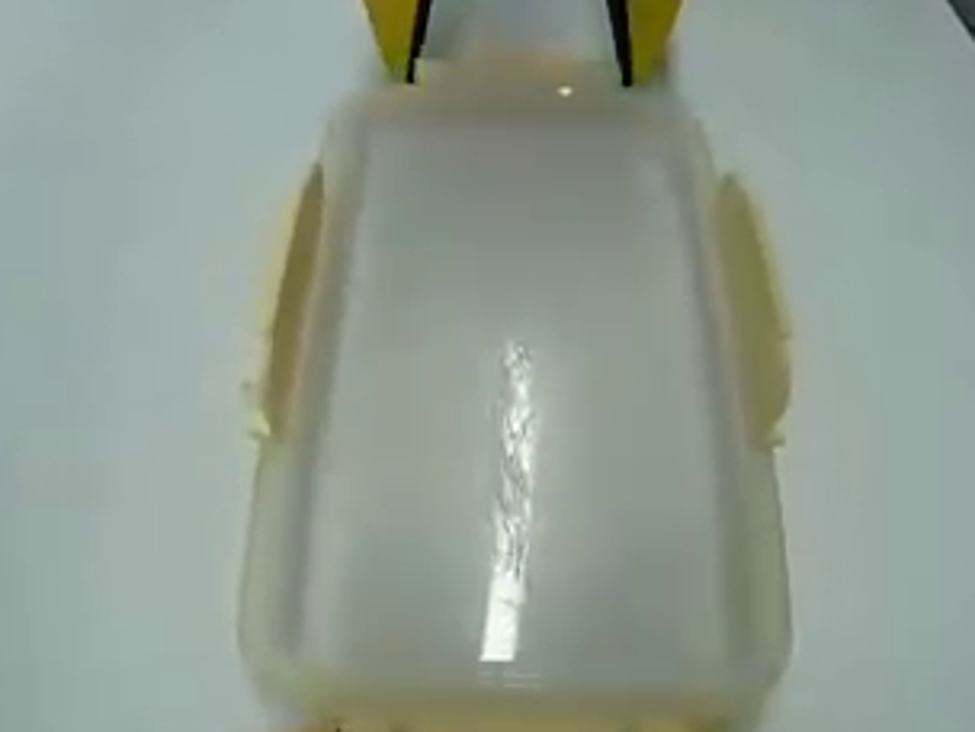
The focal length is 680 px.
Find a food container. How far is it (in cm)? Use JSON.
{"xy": [517, 557], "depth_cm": 13.4}
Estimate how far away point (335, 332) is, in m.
0.154
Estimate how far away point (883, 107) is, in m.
0.203
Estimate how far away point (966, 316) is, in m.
0.165
